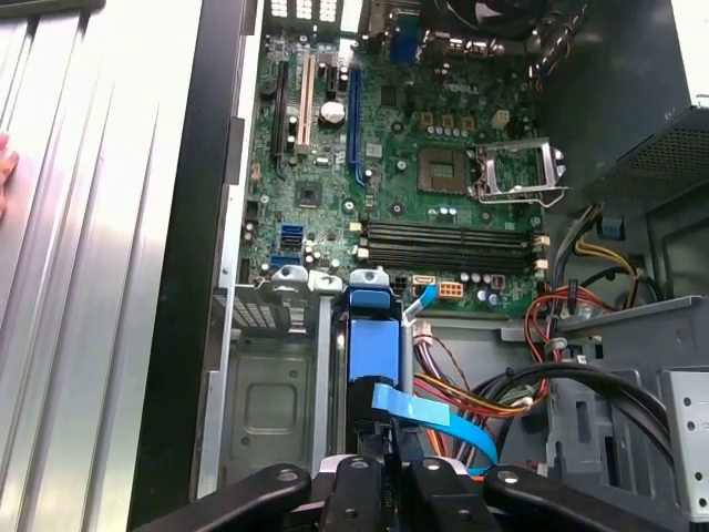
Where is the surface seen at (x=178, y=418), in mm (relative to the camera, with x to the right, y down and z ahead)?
(-62, 52, 154)

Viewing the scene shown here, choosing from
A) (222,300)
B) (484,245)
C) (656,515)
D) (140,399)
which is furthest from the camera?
(484,245)

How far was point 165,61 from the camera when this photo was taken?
15.34 inches

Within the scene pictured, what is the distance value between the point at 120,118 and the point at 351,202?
21.2 centimetres

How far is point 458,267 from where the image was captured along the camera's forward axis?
0.348 m

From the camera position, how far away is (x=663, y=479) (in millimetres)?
235

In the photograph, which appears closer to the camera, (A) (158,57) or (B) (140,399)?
(B) (140,399)

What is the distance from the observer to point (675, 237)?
370mm

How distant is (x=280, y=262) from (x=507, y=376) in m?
0.181

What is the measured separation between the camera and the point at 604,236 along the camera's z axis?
0.389m

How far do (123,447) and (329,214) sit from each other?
227mm

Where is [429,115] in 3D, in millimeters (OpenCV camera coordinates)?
(66, -137, 384)

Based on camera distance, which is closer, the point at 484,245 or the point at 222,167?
the point at 222,167

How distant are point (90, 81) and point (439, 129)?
0.306 meters

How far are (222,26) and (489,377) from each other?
299 millimetres

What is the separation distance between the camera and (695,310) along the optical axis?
8.71 inches

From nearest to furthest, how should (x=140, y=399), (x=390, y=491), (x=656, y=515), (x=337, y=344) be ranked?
(x=390, y=491), (x=337, y=344), (x=656, y=515), (x=140, y=399)

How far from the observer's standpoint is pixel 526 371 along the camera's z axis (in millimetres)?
289

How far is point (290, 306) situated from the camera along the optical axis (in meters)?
0.234

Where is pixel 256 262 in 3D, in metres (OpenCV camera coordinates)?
(-0.075, -0.007, 0.334)

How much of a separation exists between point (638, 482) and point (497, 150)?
277mm

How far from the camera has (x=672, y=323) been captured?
0.234 metres

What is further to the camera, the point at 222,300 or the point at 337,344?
the point at 337,344
